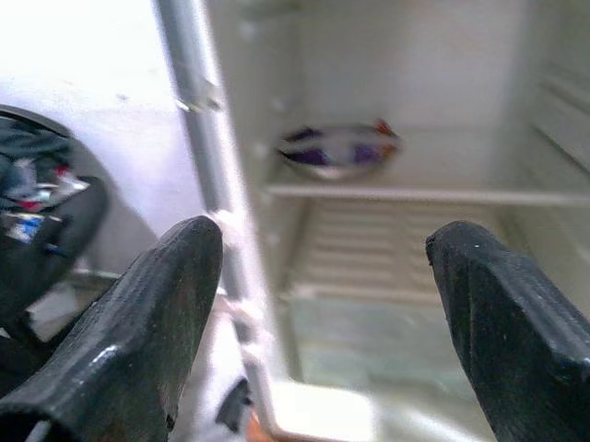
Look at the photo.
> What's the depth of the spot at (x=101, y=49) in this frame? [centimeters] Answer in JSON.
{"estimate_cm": 79.0}
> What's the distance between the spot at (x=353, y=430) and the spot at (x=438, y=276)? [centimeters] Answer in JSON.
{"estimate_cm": 59.9}
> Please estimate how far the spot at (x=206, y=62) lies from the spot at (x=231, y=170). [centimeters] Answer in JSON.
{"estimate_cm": 10.1}
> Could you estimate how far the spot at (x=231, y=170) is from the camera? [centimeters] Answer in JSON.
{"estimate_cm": 36.2}
